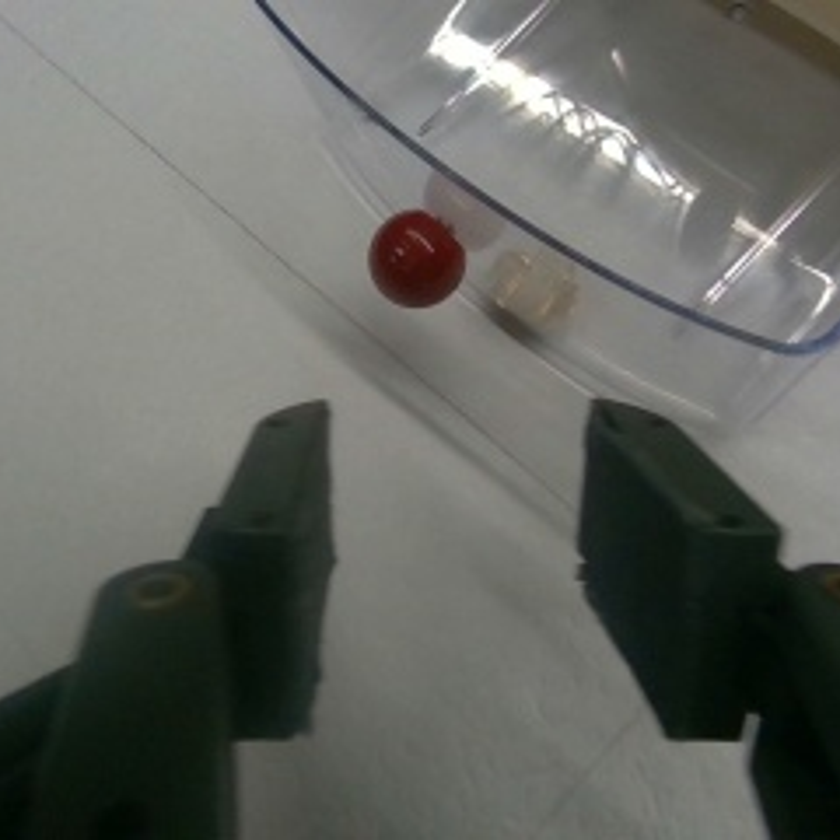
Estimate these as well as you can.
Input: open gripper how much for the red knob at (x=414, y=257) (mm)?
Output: approx. 17 mm
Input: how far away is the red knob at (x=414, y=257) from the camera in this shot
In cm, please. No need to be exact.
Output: approx. 13 cm
